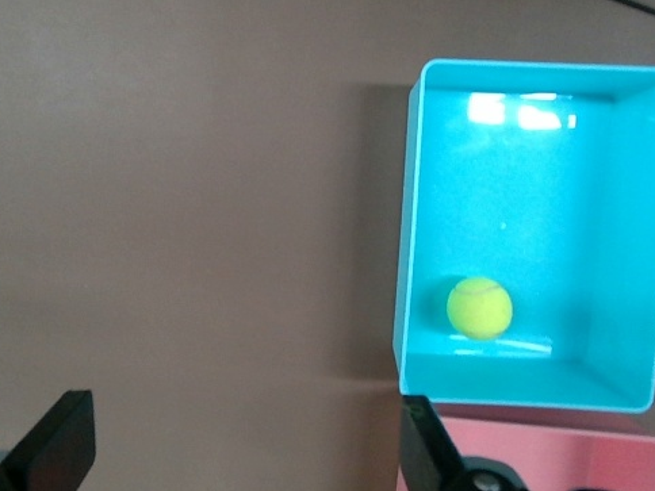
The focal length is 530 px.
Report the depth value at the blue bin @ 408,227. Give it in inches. 20.1 in
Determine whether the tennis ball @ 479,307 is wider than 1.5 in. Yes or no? yes
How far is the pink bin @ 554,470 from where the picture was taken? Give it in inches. 23.6 in
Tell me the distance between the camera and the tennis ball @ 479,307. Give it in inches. 21.0 in
